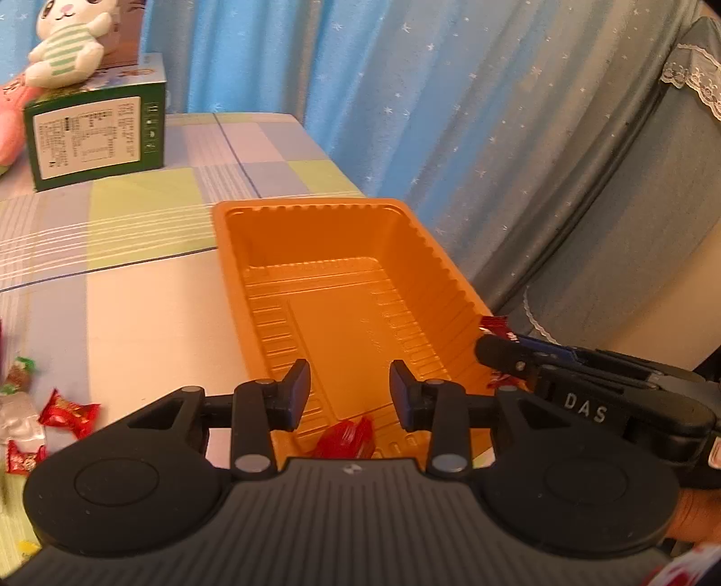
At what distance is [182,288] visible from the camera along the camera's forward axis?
11.45 inches

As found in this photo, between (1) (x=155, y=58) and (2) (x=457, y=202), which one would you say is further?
(2) (x=457, y=202)

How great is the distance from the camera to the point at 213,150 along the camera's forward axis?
1.538ft

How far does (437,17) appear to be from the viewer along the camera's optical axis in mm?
554

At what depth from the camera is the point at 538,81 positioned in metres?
0.716

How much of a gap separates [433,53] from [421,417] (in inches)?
31.27

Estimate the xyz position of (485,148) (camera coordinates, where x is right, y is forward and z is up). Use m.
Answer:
(0.397, 0.890, 0.406)

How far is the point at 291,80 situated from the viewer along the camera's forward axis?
2.007 ft

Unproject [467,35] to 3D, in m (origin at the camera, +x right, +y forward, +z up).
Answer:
(0.279, 0.614, 0.604)

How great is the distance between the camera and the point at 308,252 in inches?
14.03

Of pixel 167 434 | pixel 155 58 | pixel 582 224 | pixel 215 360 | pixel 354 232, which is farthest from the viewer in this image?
pixel 582 224

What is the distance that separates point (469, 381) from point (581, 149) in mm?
1057

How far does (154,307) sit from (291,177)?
0.288m

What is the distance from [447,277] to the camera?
323 millimetres

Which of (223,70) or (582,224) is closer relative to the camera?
(223,70)

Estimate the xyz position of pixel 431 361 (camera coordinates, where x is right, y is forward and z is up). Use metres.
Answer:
(0.079, 0.323, -0.076)

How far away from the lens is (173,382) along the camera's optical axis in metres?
0.232

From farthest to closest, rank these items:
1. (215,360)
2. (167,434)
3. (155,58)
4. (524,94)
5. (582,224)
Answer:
(582,224), (524,94), (155,58), (215,360), (167,434)

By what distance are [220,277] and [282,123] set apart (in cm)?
43.8

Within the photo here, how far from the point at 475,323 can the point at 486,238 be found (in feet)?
2.840

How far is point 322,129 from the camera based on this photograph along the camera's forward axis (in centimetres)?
78.4

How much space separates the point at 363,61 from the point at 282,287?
0.633 meters

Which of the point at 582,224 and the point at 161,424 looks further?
the point at 582,224
